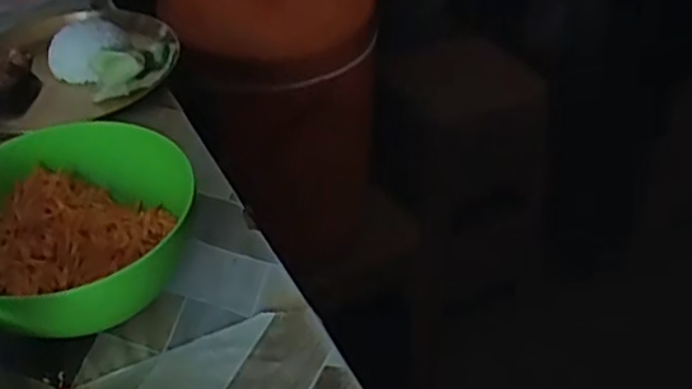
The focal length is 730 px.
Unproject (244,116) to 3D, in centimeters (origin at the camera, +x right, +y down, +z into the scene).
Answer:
(-16.7, -12.8, 119.4)

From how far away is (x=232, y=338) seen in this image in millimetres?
503

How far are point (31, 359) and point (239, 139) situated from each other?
2.616ft

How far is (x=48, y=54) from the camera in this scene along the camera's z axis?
30.39 inches

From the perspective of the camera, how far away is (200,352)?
0.496 m

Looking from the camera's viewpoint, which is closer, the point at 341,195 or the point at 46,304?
the point at 46,304

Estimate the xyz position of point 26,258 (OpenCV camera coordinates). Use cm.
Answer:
(-23.2, 4.6, 51.2)

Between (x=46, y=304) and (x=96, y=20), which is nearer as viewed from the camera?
(x=46, y=304)

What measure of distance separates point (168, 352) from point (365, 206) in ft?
3.060

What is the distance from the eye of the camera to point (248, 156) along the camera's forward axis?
50.99 inches

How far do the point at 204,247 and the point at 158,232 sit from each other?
50mm

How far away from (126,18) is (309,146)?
0.522m

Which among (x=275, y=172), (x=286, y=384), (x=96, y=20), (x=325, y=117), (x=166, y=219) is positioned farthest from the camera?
(x=275, y=172)

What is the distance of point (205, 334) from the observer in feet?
1.665

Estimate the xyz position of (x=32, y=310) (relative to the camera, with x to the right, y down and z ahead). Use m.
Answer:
(-0.192, 0.071, 0.431)

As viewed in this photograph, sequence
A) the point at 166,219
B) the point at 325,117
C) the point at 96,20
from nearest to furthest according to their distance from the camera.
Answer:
the point at 166,219 < the point at 96,20 < the point at 325,117

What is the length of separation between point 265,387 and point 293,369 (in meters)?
0.023

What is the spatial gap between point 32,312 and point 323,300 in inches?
43.80

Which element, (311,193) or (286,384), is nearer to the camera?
(286,384)

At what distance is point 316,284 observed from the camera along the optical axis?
147.8 cm

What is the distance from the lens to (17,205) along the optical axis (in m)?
0.538

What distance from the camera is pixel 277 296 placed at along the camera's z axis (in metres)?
0.534

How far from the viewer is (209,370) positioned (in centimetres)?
48.3
